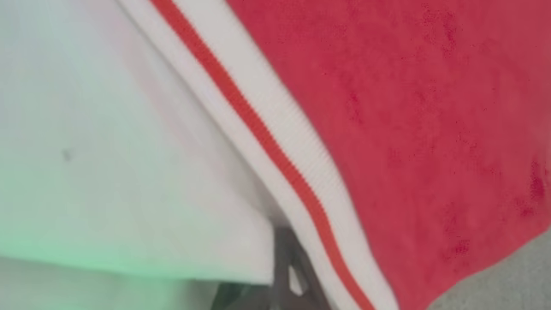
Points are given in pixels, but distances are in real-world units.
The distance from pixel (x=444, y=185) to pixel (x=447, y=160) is 0.8cm.
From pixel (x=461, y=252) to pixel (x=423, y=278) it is 1.9cm.
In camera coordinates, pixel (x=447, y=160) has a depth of 13.8cm.
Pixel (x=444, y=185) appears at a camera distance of 13.8cm.
